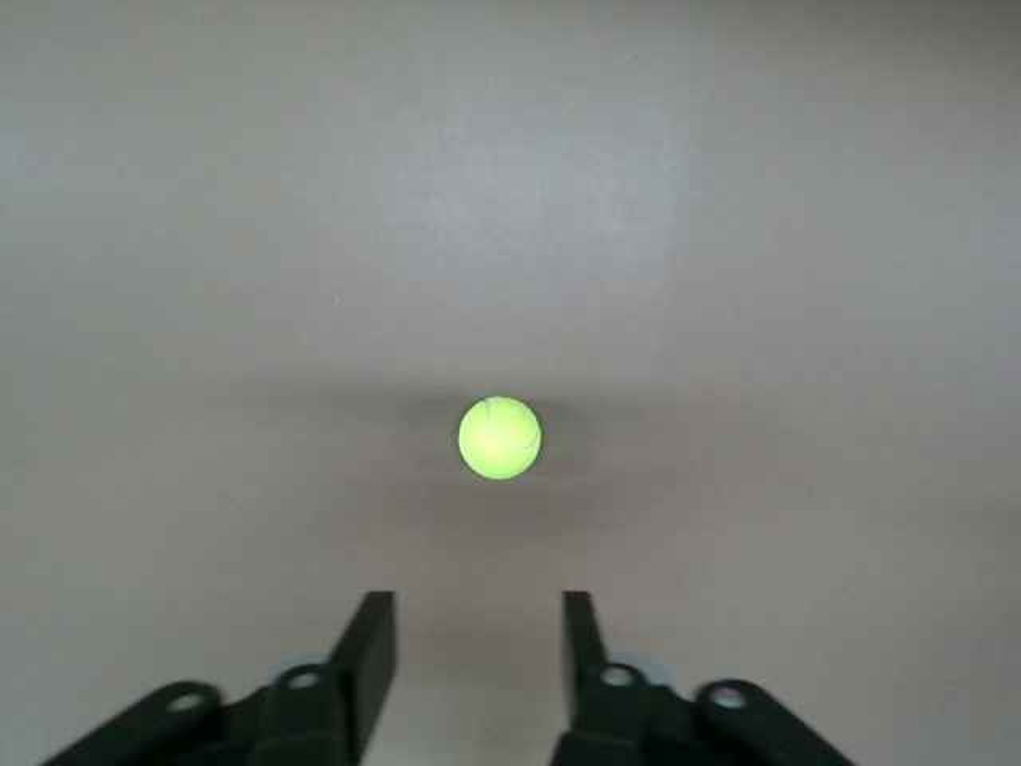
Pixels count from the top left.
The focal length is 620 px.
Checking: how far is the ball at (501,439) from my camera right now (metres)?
0.438 m
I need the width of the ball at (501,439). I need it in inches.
2.4 in
